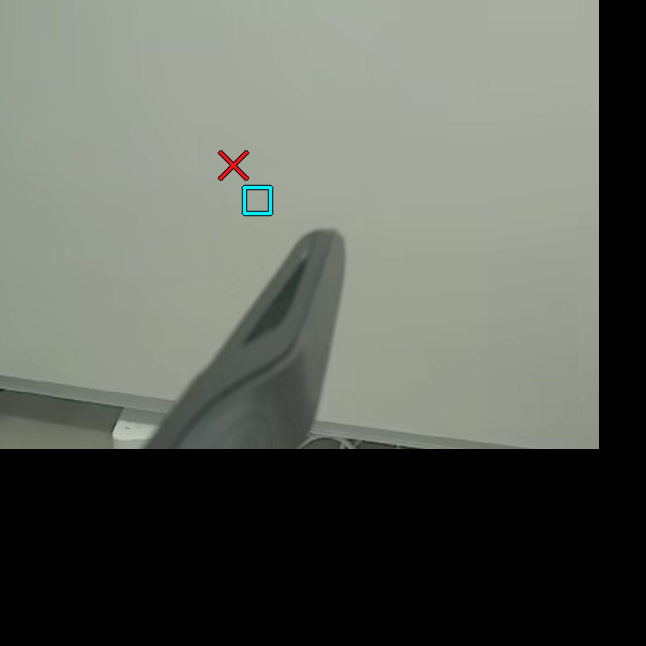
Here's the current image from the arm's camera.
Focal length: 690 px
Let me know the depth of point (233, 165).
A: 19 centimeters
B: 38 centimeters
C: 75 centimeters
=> C
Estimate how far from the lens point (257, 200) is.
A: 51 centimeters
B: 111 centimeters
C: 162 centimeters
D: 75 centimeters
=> D
